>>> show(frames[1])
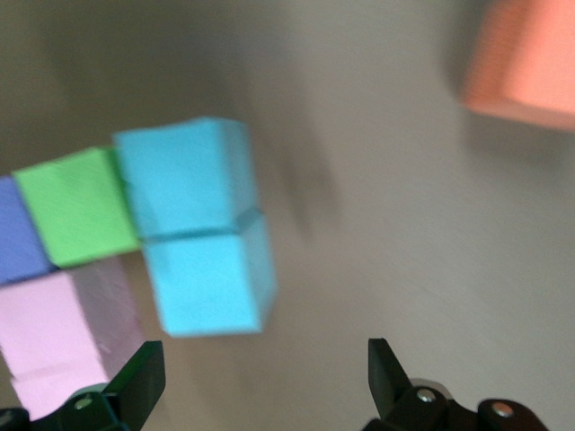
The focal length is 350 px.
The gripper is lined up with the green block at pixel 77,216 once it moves 0.113 metres to the left and 0.055 metres up.
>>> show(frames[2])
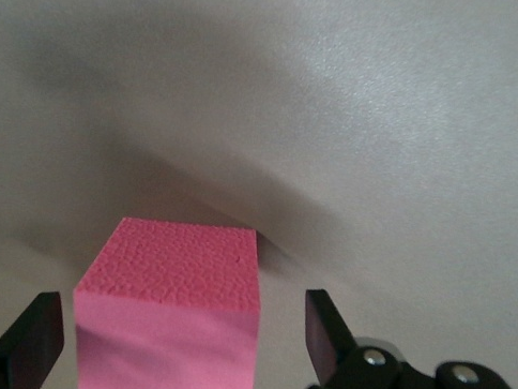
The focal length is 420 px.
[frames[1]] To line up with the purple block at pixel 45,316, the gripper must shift left.
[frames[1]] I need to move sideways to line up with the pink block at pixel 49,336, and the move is 0.143 metres to the left.
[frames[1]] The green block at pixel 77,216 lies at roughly 0.203 metres from the camera.
